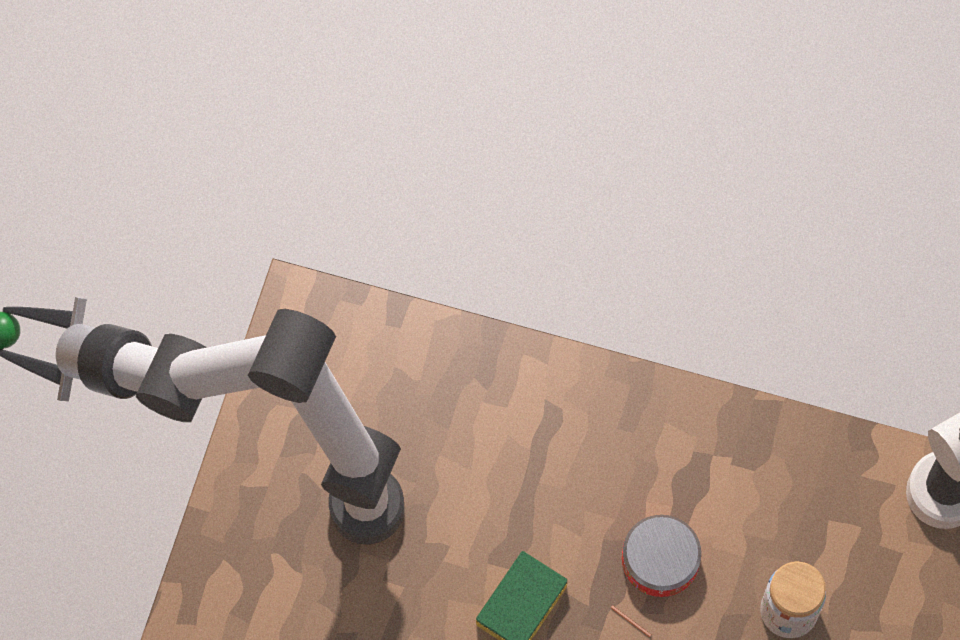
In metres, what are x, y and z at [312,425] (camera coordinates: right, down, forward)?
(-0.165, 0.104, 2.636)

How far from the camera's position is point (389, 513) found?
2897 mm

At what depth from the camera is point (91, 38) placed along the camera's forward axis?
13.409ft

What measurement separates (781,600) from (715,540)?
0.481ft

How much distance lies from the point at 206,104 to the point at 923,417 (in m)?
1.170

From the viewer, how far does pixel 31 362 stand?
281.1 centimetres

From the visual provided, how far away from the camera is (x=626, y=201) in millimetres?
3987

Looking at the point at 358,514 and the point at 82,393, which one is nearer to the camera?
the point at 358,514

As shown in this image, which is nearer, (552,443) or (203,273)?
(552,443)

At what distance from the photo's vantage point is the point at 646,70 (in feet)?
13.335

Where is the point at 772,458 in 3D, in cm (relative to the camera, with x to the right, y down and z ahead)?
(32.4, 15.3, 295.4)

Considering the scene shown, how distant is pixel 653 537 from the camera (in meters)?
2.886

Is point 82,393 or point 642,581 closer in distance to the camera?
point 642,581

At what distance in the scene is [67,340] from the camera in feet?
9.020

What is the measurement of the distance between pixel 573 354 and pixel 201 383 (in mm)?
538

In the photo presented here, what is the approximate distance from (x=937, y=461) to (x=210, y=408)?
1361mm

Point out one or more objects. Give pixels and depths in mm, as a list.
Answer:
- can (661, 555): 2879 mm
- jar (793, 600): 2797 mm

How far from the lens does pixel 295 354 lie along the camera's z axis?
2507 mm
